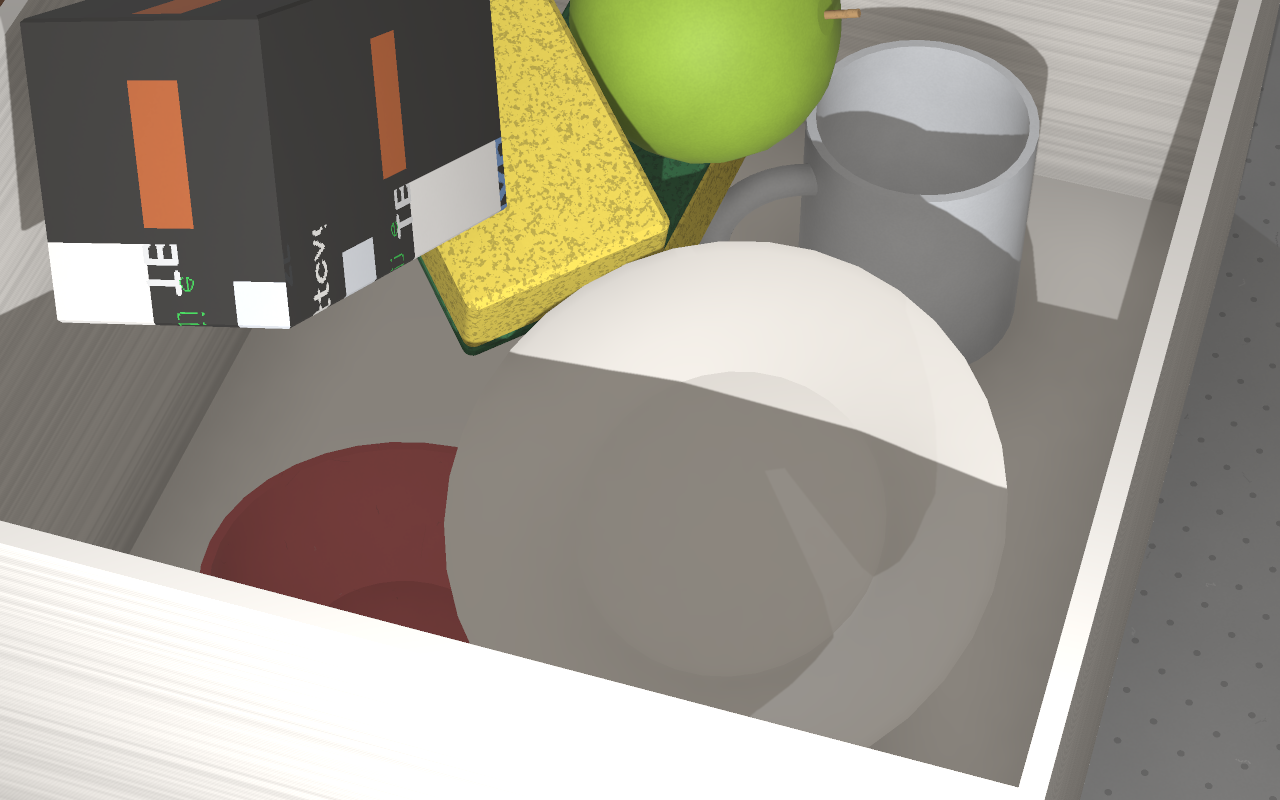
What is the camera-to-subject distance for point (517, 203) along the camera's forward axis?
80.3 centimetres

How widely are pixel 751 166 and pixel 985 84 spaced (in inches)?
4.19

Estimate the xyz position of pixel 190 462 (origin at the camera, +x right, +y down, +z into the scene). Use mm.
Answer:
(-140, 20, 925)

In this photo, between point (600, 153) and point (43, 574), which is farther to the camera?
point (600, 153)

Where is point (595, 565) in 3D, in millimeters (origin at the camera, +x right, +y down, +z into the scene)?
(-12, 45, 804)

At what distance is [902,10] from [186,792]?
0.408 metres

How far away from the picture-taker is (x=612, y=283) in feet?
2.674

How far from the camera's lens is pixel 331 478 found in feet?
2.796

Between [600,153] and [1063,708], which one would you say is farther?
[600,153]

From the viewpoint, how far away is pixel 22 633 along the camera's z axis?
0.654 m

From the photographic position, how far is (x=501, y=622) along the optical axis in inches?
31.25

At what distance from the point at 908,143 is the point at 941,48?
0.043 metres

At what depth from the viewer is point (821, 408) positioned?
2.638 ft

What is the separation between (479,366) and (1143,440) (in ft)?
1.107

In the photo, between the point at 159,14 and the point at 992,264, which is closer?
the point at 159,14

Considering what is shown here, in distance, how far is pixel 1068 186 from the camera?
1003 millimetres

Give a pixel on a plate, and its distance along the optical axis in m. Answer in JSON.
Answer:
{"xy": [734, 491], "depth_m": 0.802}

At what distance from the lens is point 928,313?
92.5 cm
